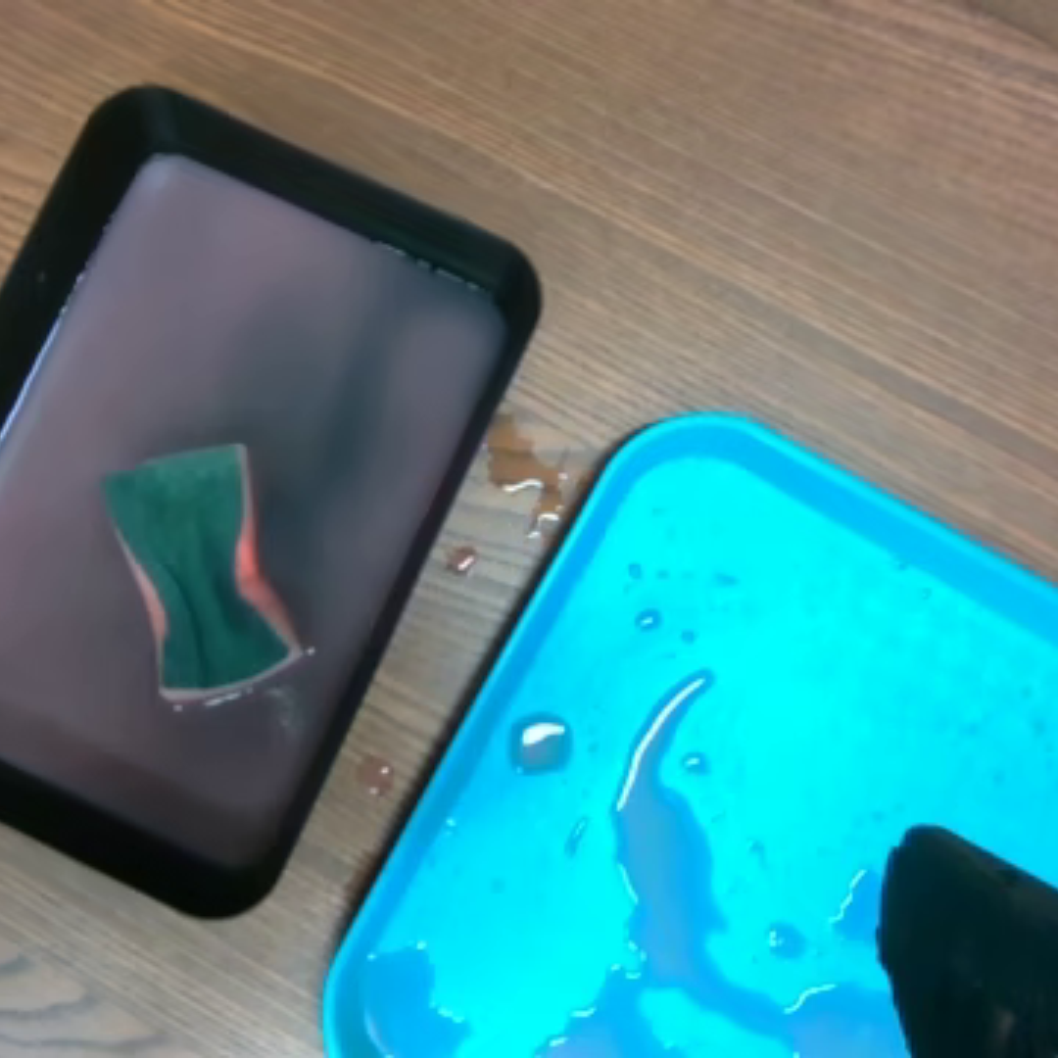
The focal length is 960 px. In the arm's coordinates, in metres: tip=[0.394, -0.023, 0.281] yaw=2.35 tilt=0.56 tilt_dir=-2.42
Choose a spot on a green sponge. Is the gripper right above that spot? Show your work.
Green sponge: pixel (177, 501)
Spot straight below the gripper: (387, 689)
Offset right in the image ≈ -0.080 m
Offset up in the image ≈ 0.070 m
Image right, in the arm's axes = (cos(yaw), sin(yaw)) = (cos(2.35), sin(2.35)) = (-0.703, 0.711)
Image up, in the arm's axes = (-sin(yaw), cos(yaw)) = (-0.711, -0.703)
Move = offset right × image right + offset up × image up = -0.080 × (-0.703, 0.711) + 0.070 × (-0.711, -0.703) = (0.006, -0.106) m
Target = tip + move = (0.394, -0.023) + (0.006, -0.106) = (0.400, -0.129) m
Distance to move = √(0.006² + (-0.106)²) = 0.106 m
Lined up (within 0.02 m)? 0.106 ≥ 0.02, so no
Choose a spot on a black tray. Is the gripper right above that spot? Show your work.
Black tray: pixel (145, 127)
Spot straight below the gripper: (387, 689)
Offset right in the image ≈ -0.102 m
Offset up in the image ≈ 0.223 m
Image right, in the arm's axes = (cos(yaw), sin(yaw)) = (cos(2.35), sin(2.35)) = (-0.703, 0.711)
Image up, in the arm's axes = (-sin(yaw), cos(yaw)) = (-0.711, -0.703)
Move = offset right × image right + offset up × image up = -0.102 × (-0.703, 0.711) + 0.223 × (-0.711, -0.703) = (-0.087, -0.229) m
Target = tip + move = (0.394, -0.023) + (-0.087, -0.229) = (0.307, -0.252) m
Distance to move = √((-0.087)² + (-0.229)²) = 0.245 m
Lined up (within 0.02 m)? 0.245 ≥ 0.02, so no
